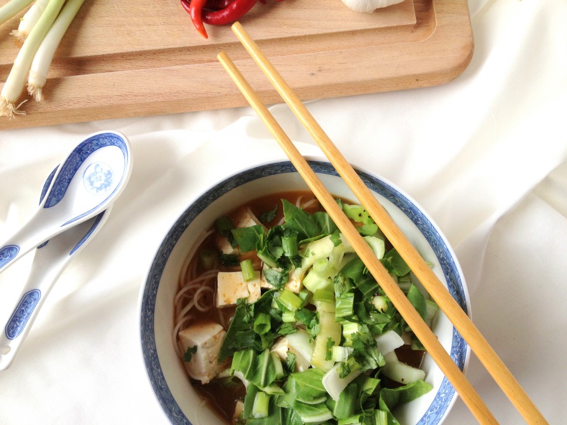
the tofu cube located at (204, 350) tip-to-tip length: 0.033 meters
